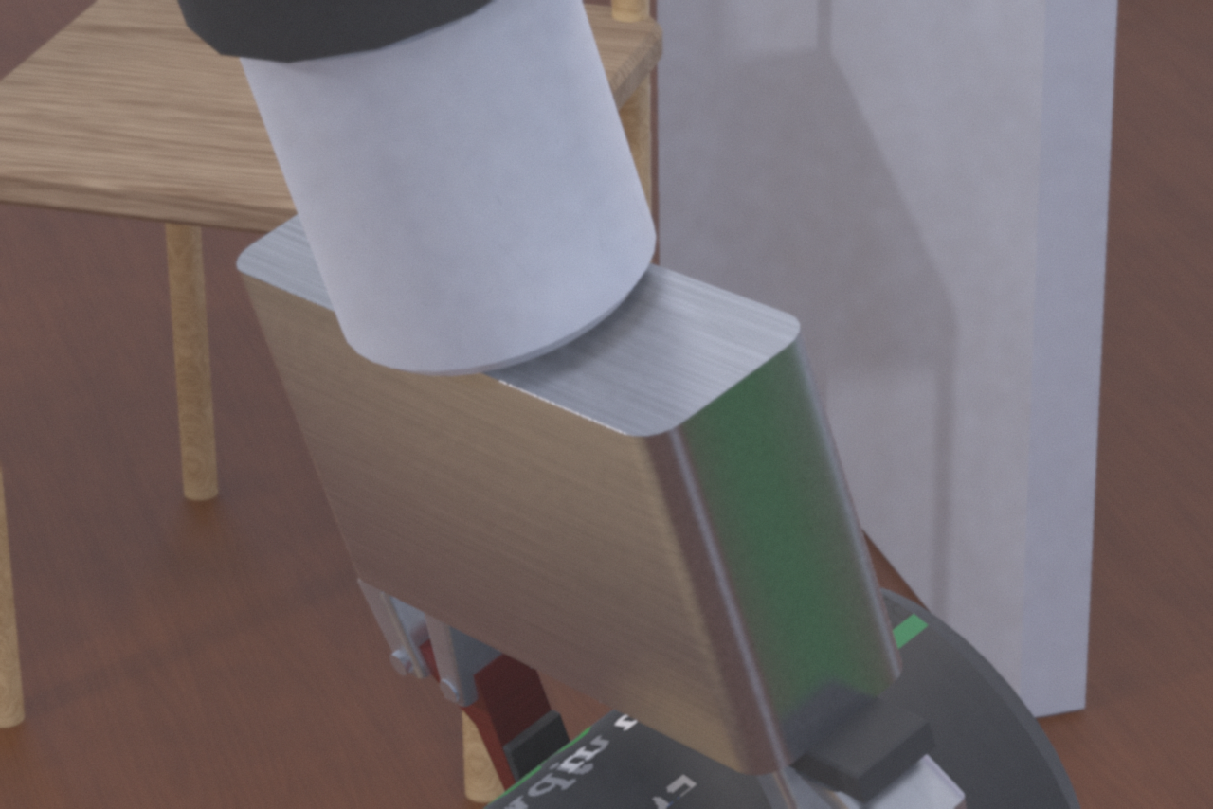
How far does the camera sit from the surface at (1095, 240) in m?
2.742
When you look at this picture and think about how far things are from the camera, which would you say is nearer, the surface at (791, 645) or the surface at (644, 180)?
surface at (791, 645)
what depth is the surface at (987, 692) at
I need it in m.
0.657
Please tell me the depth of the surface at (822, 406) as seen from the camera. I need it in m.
0.578
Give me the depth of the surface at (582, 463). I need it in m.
0.577
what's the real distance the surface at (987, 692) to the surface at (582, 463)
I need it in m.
0.112
